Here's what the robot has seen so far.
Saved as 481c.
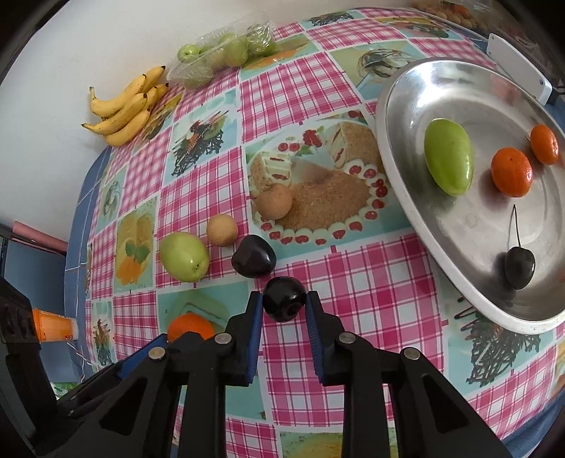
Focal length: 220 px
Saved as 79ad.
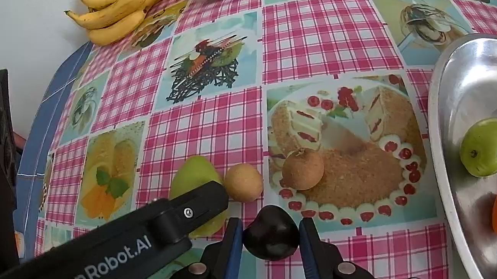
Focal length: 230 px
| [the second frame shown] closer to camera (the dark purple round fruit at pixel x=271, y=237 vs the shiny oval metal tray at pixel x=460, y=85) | the dark purple round fruit |
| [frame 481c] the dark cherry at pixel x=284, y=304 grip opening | 2.5 cm |
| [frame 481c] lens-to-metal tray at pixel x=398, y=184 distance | 10.1 cm |
